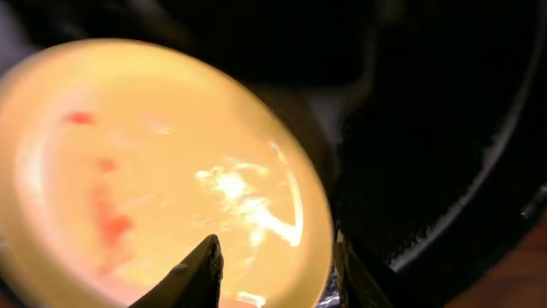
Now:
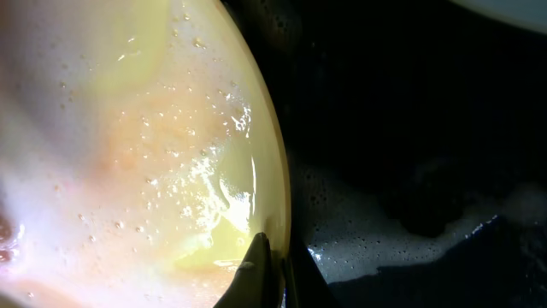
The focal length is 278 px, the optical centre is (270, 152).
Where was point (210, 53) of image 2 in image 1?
[95, 77]
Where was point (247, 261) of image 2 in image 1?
on the gripper
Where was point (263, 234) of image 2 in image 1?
on the gripper
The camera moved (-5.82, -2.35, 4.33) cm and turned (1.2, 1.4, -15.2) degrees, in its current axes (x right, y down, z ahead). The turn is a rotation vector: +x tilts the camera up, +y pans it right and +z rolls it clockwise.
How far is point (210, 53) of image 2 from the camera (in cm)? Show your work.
In image 1: (95, 77)
Lens distortion: small
With the camera's turn undone = (95, 77) rotated by (-1.2, -1.4, 15.2) degrees = (112, 38)
Parallax in x = 112 - 210 = -98 px
Pixels from centre = 112 - 270 = -158 px
Depth = (focal length · move right - pixels from centre · move ahead) / parallax = (278 · (-5.82) - (-158) · 4.33) / (-98) = (-1617.96 - (-684.14)) / (-98) = -933.82 / (-98) = 9.5 cm
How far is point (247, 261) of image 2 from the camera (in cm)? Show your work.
In image 1: it moves with the camera, so can't triangulate
Depth by eye ≈ 7.3 cm
